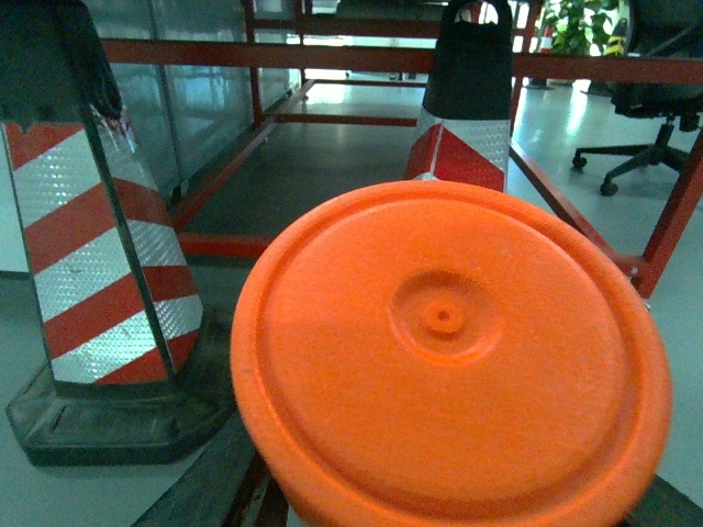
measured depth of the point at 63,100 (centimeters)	52.9
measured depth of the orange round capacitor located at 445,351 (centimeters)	6.2
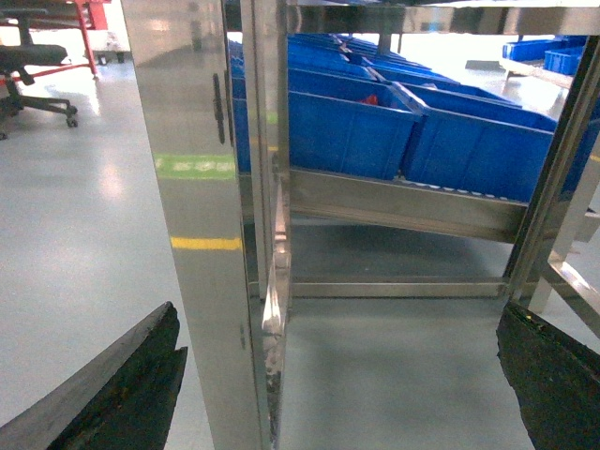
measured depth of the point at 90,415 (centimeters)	6.5
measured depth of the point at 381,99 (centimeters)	105.4
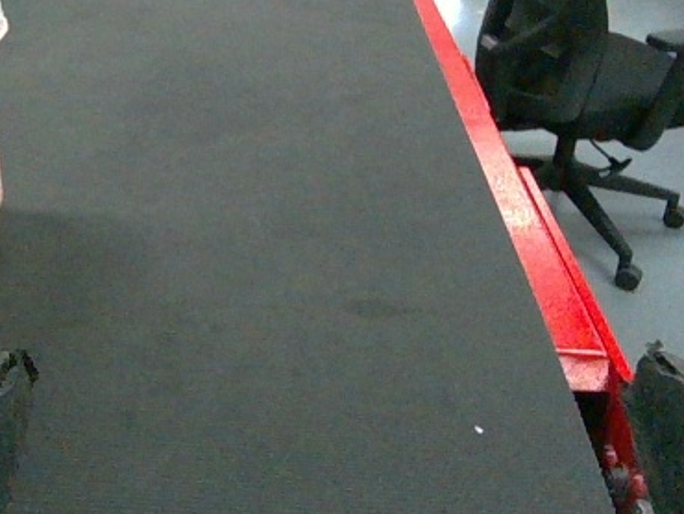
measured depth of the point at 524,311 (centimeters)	46.6
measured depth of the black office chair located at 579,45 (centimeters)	159.6
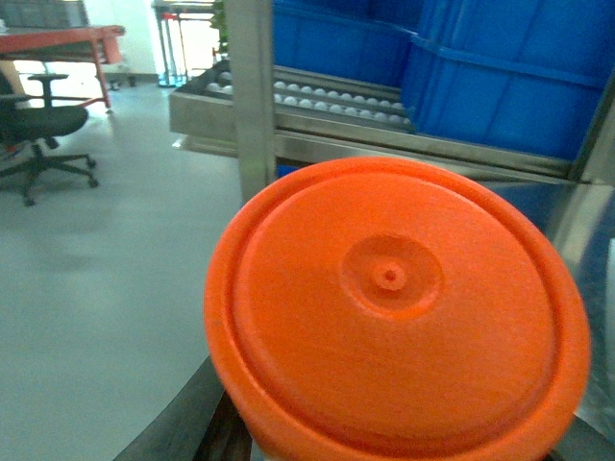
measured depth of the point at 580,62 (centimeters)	67.1
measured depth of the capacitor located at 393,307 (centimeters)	6.4
